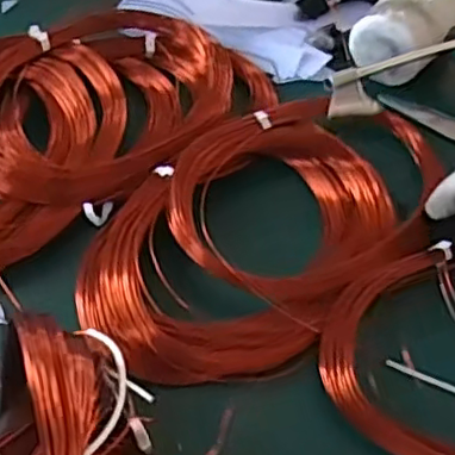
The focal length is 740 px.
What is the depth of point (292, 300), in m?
0.368
